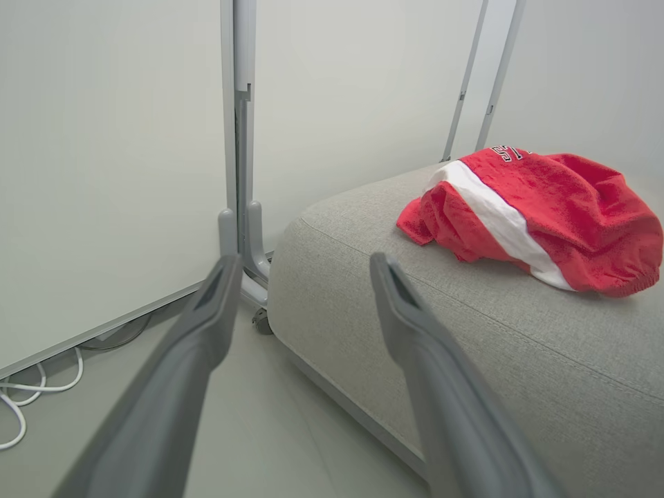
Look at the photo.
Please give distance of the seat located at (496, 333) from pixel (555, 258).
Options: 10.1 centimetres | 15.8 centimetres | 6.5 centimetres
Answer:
10.1 centimetres
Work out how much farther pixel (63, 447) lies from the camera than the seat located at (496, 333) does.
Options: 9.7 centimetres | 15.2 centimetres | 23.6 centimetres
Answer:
15.2 centimetres
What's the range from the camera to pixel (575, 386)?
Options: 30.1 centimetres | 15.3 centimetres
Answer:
30.1 centimetres
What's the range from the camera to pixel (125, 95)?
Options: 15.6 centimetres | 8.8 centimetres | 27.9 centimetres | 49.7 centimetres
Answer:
49.7 centimetres
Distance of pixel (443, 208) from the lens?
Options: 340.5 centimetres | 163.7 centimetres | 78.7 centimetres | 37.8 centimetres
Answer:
37.8 centimetres
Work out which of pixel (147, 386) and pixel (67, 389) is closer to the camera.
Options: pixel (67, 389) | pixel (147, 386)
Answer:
pixel (147, 386)
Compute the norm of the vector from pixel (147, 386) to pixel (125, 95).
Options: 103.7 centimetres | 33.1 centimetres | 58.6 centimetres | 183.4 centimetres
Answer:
58.6 centimetres
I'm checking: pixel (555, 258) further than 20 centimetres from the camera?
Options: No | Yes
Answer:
Yes
